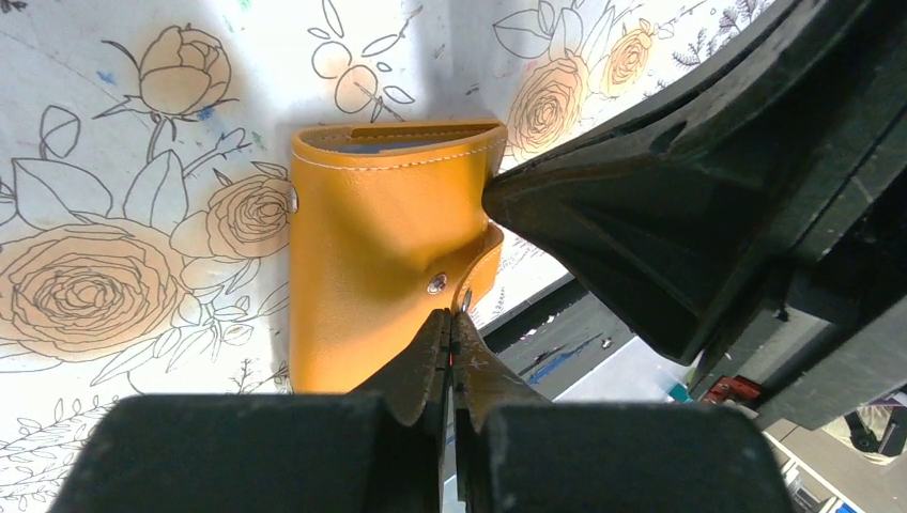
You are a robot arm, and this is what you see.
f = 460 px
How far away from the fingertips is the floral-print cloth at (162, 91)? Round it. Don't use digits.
Ten centimetres.
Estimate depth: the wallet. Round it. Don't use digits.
Thirteen centimetres.
